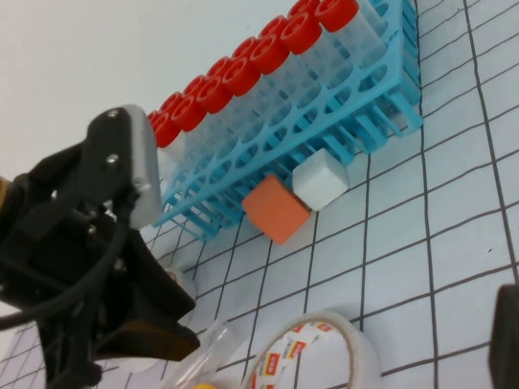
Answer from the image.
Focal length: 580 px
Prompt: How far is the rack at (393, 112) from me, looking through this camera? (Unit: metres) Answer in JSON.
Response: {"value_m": 0.44}

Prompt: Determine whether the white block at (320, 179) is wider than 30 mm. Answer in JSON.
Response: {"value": true}

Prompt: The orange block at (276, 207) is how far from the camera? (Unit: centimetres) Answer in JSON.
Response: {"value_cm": 43}

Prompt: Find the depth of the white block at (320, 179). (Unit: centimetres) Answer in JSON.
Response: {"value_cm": 43}

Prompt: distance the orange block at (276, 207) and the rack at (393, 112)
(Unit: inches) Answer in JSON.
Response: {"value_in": 5}

